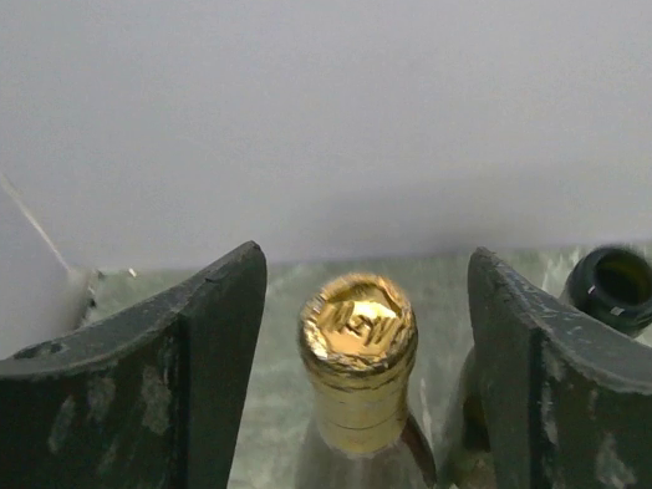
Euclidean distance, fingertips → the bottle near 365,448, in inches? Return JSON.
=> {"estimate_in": 2.3}
